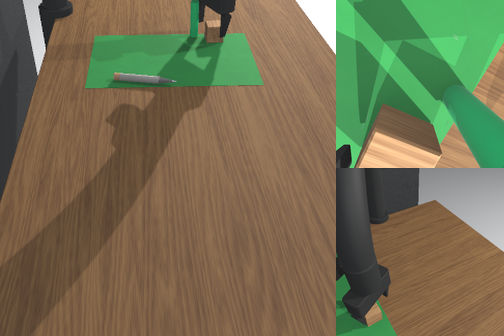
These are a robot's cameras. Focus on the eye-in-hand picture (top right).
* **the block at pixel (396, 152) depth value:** 10.2 centimetres
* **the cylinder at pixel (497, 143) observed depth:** 6.4 centimetres
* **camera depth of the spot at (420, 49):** 13.0 centimetres
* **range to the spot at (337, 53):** 12.7 centimetres
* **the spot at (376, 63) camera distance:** 13.0 centimetres
